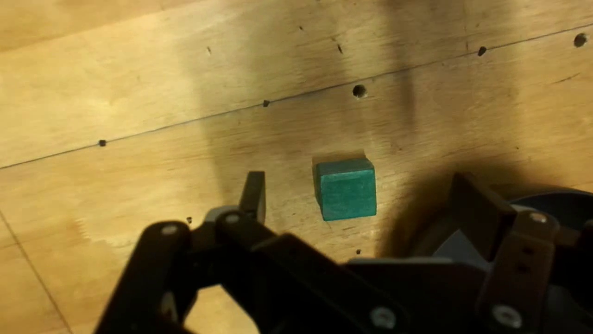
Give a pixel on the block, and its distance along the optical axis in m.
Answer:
(348, 195), 0.231 m

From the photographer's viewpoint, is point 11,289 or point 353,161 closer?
point 353,161

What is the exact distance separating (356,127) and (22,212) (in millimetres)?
269

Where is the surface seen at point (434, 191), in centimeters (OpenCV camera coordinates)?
(10.6, 1.8, 26.5)

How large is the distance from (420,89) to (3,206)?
0.33 meters

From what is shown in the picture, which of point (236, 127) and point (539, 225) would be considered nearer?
point (539, 225)

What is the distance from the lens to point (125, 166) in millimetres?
259

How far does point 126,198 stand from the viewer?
0.871 feet

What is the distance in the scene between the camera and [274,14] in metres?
0.23

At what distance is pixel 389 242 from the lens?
0.28m

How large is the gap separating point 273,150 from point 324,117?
45 mm

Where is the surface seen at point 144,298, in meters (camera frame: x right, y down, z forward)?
(-0.036, 0.030, 0.079)

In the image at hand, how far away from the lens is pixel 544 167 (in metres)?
0.26

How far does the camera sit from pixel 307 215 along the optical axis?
270mm

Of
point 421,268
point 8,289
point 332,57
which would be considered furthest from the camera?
point 8,289

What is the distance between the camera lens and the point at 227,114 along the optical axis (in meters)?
0.25

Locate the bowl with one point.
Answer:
[565,206]

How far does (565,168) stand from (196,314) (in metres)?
0.32

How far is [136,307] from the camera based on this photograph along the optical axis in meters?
0.08
